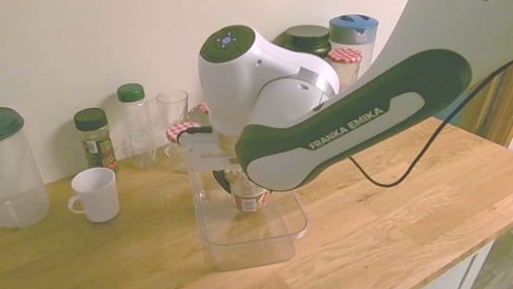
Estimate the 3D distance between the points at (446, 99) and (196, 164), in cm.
41.3
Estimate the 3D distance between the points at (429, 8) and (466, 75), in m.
0.061
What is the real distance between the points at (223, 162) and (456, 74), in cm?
39.7
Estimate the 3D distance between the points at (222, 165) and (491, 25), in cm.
43.2
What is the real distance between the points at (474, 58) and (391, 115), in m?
0.074
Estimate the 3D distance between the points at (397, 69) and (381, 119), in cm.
4.9
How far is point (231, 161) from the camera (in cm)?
66.4
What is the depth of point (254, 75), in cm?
48.1
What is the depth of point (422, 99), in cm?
33.7
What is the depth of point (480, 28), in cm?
30.3
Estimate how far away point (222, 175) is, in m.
0.715
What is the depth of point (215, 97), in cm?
51.0
